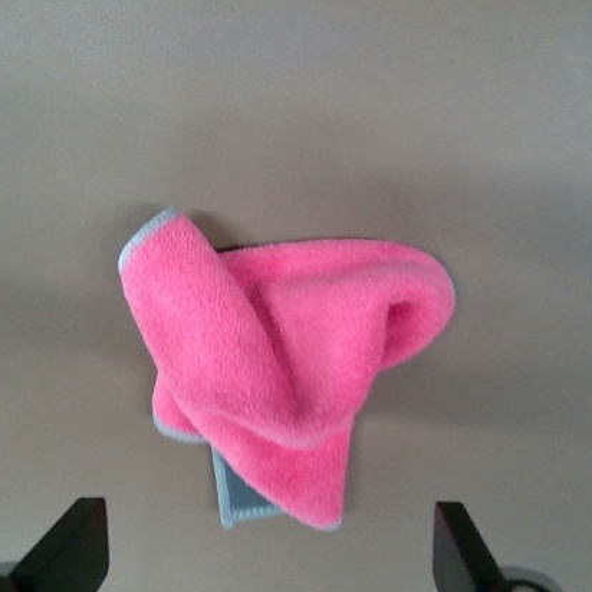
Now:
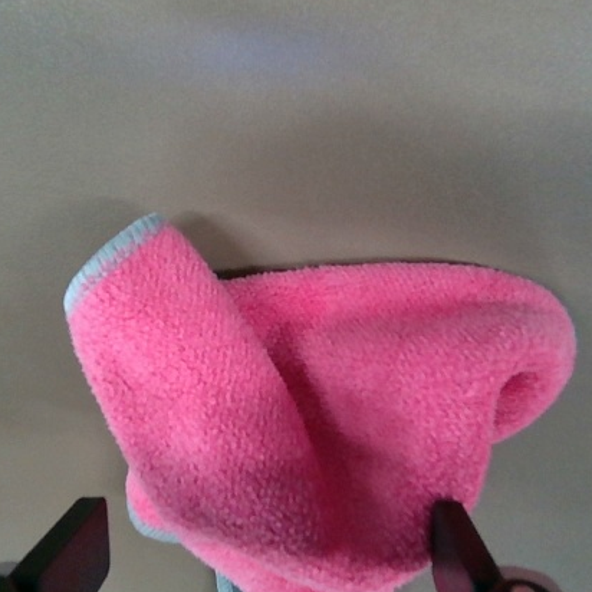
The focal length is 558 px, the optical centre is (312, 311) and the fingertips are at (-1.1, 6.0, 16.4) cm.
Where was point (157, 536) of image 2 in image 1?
[174, 435]
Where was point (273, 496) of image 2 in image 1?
[245, 374]
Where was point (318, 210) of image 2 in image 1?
[278, 207]
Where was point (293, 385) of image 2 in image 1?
[262, 315]
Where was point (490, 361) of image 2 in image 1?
[380, 289]
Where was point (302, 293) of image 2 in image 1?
[268, 260]
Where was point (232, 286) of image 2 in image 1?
[223, 256]
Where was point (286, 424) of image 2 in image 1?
[254, 333]
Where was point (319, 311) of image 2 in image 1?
[280, 271]
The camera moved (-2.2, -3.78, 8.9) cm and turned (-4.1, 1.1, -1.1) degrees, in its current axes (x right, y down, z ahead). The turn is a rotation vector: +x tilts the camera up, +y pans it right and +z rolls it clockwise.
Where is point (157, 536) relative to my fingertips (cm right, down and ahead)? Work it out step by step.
In image 1: (174, 435)
Lens distortion: small
Corrected for the turn = (174, 435) rotated by (4.1, -1.1, 1.1) degrees = (162, 391)
Shift in y = 391 − 536 = -145 px
Pixels from centre = 391 − 311 = 80 px
Depth = (focal length × move down − pixels from centre × move ahead) ÷ shift = (558 × (-3.78) − 80 × 8.9) ÷ (-145) = (-2109.24 − 712) ÷ (-145) = -2821.24 ÷ (-145) = 19.5 cm
Right of the camera = (x − centre x) × depth ÷ focal length = (157 − 312) × 19.5 ÷ 558 = -5.4 cm
Down from the camera = (y − centre y) × depth ÷ focal length = (536 − 311) × 19.5 ÷ 558 = 7.9 cm
Offset = (right, down, depth) − fingertips = (-5.4, 7.9, 19.5) − (-1.1, 6.0, 16.4) = (-4.3, 1.9, 3.1) cm
Would closing now pinch that exact spot? no
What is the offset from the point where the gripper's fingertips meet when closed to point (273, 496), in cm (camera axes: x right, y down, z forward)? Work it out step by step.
In image 1: (245, 374)
Lens distortion: small
Corrected for the turn = (245, 374) rotated by (4.1, -1.1, 1.1) degrees = (234, 333)
Shift in y = 333 − 496 = -163 px
Pixels from centre = 333 − 311 = 22 px
Depth = (focal length × move down − pixels from centre × move ahead) ÷ shift = (558 × (-3.78) − 22 × 8.9) ÷ (-163) = (-2109.24 − 195.8) ÷ (-163) = -2305.04 ÷ (-163) = 14.1 cm
Right of the camera = (x − centre x) × depth ÷ focal length = (273 − 312) × 14.1 ÷ 558 = -1.0 cm
Down from the camera = (y − centre y) × depth ÷ focal length = (496 − 311) × 14.1 ÷ 558 = 4.7 cm
Offset = (right, down, depth) − fingertips = (-1.0, 4.7, 14.1) − (-1.1, 6.0, 16.4) = (0.1, -1.3, -2.3) cm
Would closing now pinch that exact spot? maybe
